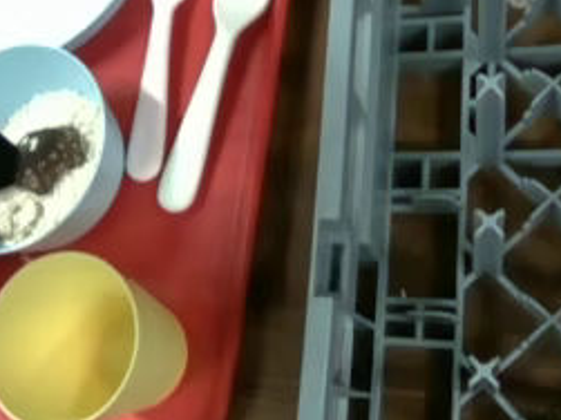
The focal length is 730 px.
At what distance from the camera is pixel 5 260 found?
419mm

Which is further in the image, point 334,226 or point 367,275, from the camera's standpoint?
point 367,275

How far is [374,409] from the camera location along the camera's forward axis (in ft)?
1.071

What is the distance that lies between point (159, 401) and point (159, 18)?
0.713ft

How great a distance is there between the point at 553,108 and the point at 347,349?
0.502 ft

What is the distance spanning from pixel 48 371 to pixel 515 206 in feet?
0.775

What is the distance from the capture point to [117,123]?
1.326 feet

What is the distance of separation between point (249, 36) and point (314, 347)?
214 mm

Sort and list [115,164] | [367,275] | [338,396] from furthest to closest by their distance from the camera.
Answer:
[115,164]
[367,275]
[338,396]

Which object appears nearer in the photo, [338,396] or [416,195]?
[338,396]

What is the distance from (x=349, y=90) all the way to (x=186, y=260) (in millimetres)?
150

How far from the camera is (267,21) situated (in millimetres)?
411

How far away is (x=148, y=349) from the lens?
0.310m

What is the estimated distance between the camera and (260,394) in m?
0.360

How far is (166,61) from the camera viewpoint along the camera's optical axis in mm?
417

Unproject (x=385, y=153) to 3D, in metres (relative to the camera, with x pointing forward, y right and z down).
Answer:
(0.349, 0.049, -0.027)

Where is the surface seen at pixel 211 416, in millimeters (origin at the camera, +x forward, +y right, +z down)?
(350, -34, 101)

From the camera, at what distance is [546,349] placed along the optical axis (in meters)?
0.330

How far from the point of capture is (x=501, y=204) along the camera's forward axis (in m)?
0.351

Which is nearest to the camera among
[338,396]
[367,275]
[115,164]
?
[338,396]

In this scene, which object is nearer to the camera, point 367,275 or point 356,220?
point 356,220

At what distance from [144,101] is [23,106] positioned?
0.080m

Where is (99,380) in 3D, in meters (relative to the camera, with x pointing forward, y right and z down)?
(0.369, -0.094, 0.089)
